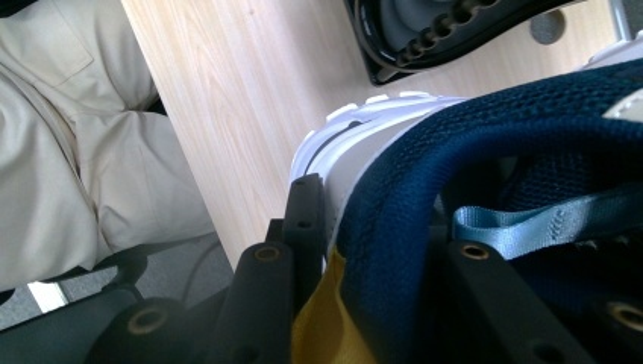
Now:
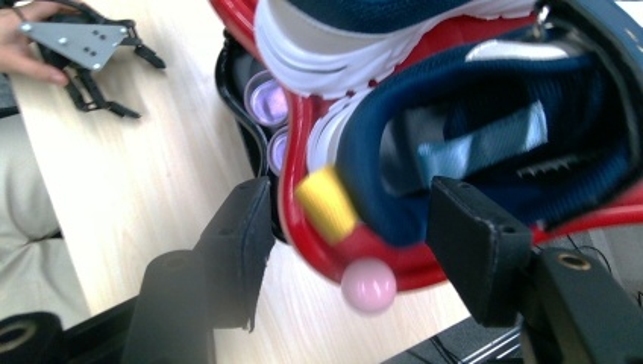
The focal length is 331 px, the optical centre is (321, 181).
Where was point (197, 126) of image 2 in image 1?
out of view
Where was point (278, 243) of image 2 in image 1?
[377, 92]
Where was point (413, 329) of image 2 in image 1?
hidden
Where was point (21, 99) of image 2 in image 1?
out of view
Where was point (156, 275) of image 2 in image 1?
on the gripper
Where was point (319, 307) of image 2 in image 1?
hidden
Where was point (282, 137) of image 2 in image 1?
out of view
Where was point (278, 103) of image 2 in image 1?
out of view
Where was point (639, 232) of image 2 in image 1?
out of view
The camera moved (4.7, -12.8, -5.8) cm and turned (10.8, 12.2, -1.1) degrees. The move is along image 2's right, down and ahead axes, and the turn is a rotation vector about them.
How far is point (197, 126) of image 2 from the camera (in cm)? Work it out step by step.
Same point in image 1: out of view, so can't triangulate
Estimated depth ~ 49.2 cm
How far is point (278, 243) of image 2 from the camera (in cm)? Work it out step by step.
Same point in image 1: (377, 92)
Lens distortion: small
Corrected for the turn = (377, 92) rotated by (-10.8, -12.2, 1.1) degrees = (306, 158)
Disparity in y = 158 - 243 = -85 px
Pixels from centre = 158 - 181 = -23 px
Depth = (focal length * move down - pixels from centre * move ahead) / disparity = (331 * (-12.8) - (-23) * (-5.8)) / (-85) = (-4236.8 - 133.4) / (-85) = -4370.2 / (-85) = 51.4 cm
